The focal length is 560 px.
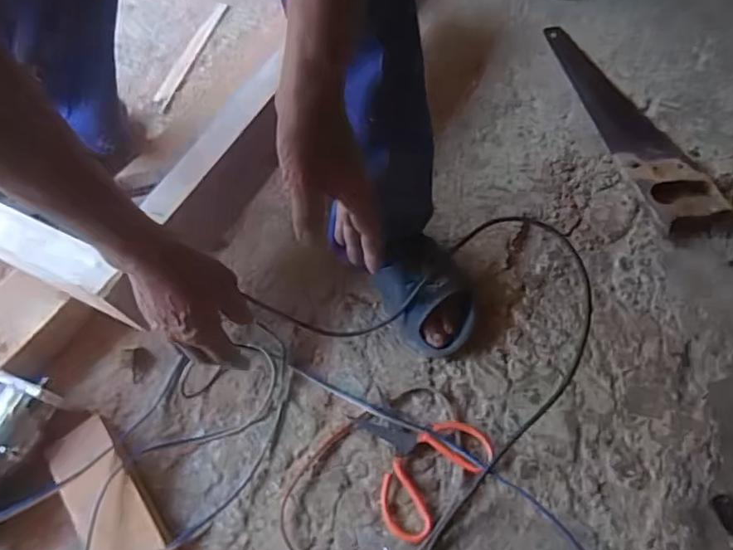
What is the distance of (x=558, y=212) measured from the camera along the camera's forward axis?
2.797 ft

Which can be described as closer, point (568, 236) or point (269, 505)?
point (269, 505)

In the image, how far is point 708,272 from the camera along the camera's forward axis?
0.760m

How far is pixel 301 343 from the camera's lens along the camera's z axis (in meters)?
0.840

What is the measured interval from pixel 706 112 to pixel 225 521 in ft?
3.197

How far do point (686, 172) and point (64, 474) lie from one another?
38.21 inches

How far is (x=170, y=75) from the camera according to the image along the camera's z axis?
1.172 meters

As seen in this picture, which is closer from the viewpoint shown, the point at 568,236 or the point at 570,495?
the point at 570,495

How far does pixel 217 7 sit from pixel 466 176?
0.726m

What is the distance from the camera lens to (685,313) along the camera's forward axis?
73.4cm

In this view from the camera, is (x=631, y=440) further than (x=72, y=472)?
No

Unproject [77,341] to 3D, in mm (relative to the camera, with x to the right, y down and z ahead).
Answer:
(-438, 103, 909)

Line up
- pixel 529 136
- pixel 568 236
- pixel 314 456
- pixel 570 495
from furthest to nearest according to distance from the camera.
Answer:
pixel 529 136, pixel 568 236, pixel 314 456, pixel 570 495

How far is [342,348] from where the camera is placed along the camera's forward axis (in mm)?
813

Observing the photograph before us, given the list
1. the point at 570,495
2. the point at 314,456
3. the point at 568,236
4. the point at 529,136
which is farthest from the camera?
the point at 529,136

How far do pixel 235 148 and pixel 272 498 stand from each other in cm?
47.8

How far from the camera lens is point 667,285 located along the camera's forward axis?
760 mm

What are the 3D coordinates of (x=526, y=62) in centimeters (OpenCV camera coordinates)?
(30.9, -40.3, 103.9)

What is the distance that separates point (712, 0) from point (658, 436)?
882 millimetres

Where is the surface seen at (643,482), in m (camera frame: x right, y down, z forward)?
(0.333, 0.248, 0.636)

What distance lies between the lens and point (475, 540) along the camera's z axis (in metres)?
0.647

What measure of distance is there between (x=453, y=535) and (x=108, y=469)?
44.1 centimetres

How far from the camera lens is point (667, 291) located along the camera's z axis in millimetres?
757
